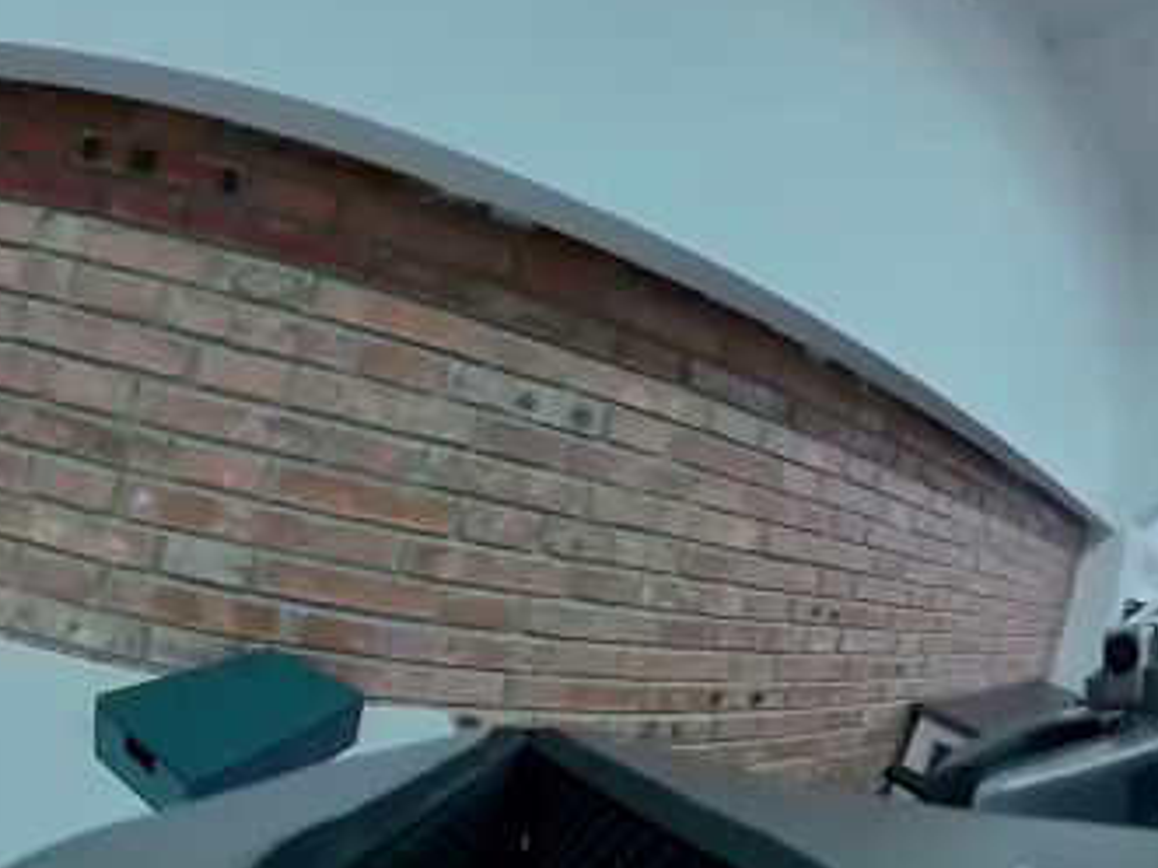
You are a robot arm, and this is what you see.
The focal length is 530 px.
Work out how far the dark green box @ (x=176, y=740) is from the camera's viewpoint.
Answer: Roughly 0.378 m
